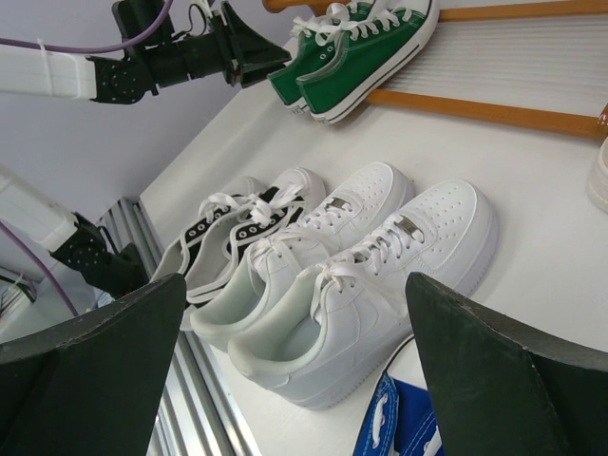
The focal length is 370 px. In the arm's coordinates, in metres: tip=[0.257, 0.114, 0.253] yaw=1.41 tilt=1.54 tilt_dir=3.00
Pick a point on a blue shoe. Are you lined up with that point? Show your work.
Blue shoe: at (400, 425)
Spot straight below the gripper: (436, 406)
Offset right in the image ≈ -0.021 m
Offset up in the image ≈ -0.020 m
Image right, in the arm's axes = (cos(yaw), sin(yaw)) = (cos(1.41), sin(1.41)) = (0.160, 0.987)
Image up, in the arm's axes = (-sin(yaw), cos(yaw)) = (-0.987, 0.160)
Move = offset right × image right + offset up × image up = -0.021 × (0.160, 0.987) + (-0.020) × (-0.987, 0.160) = (0.016, -0.024) m
New position = tip + move = (0.257, 0.114) + (0.016, -0.024) = (0.273, 0.090) m
Length of the move = √(0.016² + (-0.024)²) = 0.029 m
Lined up (within 0.02 m)? 0.029 ≥ 0.02, so no
